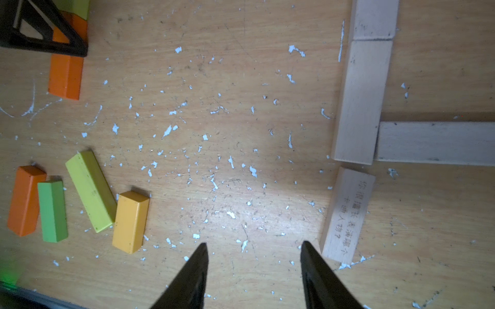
How long is the yellow-green block at (x=83, y=168), measured along its longest visible side? Round it. Reply in plain English.

around 9 cm

